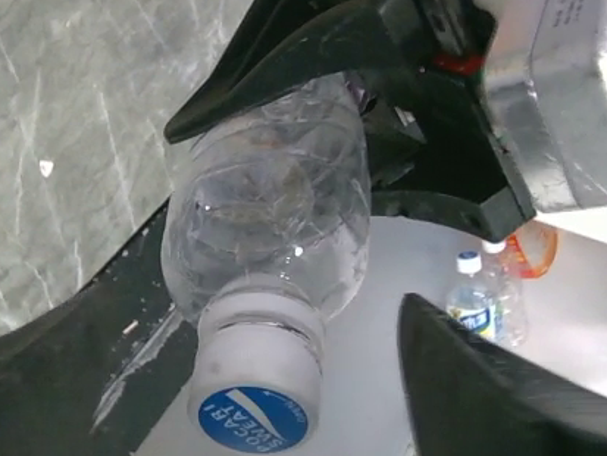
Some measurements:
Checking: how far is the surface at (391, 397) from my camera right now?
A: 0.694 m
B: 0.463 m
A

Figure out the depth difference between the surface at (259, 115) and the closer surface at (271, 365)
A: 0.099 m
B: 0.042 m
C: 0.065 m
C

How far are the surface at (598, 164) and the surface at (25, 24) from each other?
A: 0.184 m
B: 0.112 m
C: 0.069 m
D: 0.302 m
D

